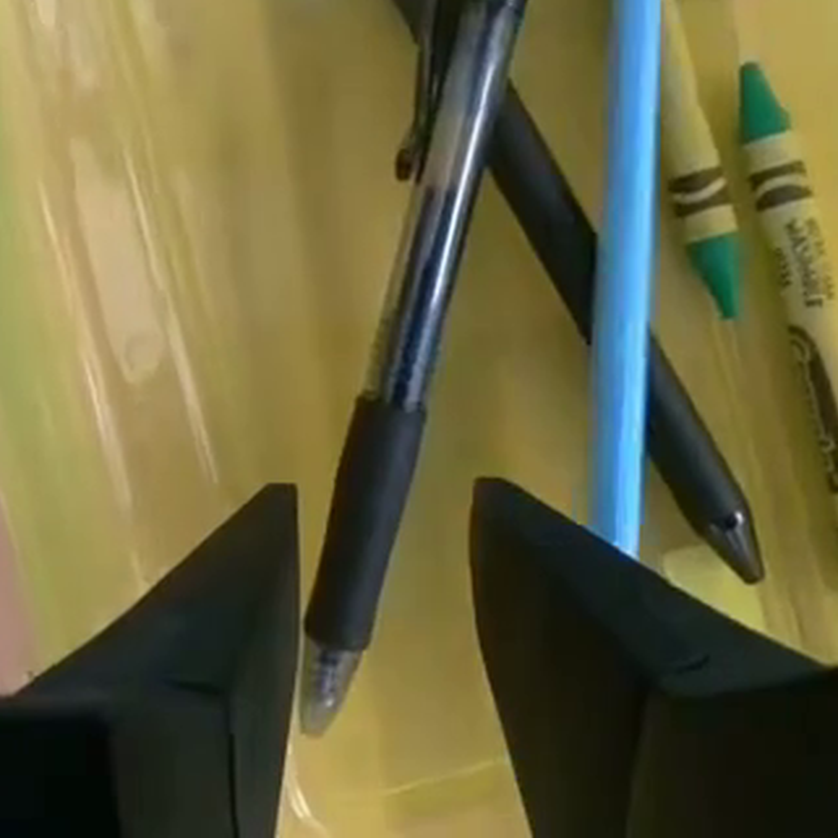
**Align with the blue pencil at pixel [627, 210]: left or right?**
right

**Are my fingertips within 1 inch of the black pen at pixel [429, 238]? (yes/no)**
no

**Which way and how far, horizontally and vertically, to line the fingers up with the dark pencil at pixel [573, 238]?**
1.3 inches to the right, 1.1 inches up

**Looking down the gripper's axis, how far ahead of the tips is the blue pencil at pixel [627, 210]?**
approximately 1.2 inches

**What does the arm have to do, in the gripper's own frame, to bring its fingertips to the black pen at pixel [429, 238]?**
0.3 inches to the right, 1.2 inches up, 1.2 inches forward

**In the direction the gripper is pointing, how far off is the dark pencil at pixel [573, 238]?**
approximately 1.5 inches

